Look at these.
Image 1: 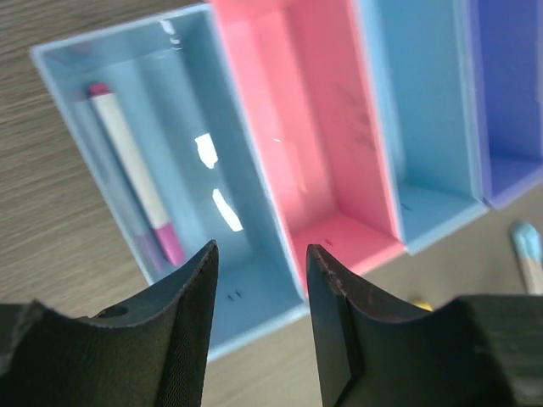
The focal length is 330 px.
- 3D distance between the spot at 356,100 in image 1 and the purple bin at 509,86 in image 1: 0.15 m
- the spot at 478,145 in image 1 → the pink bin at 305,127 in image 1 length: 0.12 m
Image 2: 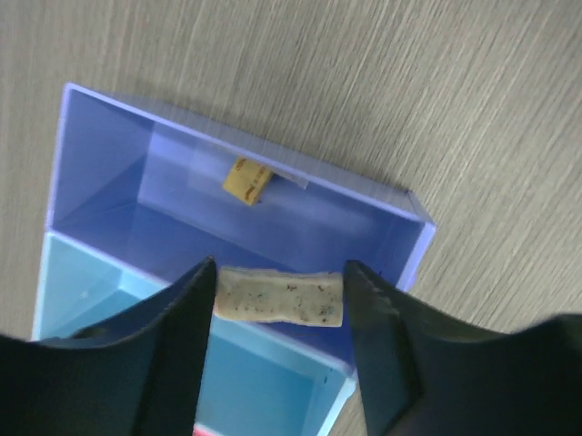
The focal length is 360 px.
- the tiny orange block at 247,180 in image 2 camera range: 0.20 m
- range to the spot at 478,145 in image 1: 0.23 m
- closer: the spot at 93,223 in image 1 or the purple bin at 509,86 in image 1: the spot at 93,223 in image 1
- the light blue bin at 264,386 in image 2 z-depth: 0.23 m
